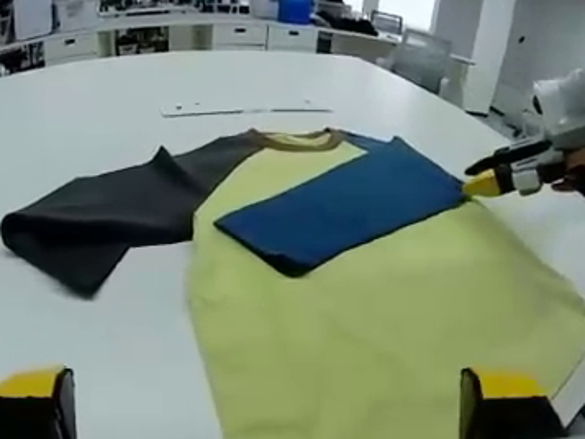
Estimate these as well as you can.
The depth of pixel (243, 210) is 30.7 cm.
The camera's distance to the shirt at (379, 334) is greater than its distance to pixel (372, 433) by 5.9 cm.
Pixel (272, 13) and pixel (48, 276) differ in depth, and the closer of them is pixel (48, 276).
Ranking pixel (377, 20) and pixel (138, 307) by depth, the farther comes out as pixel (377, 20).
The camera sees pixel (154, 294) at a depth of 22.4 cm.
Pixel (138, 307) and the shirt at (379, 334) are 16.5 cm apart.
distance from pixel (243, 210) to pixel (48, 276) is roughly 17.7 cm
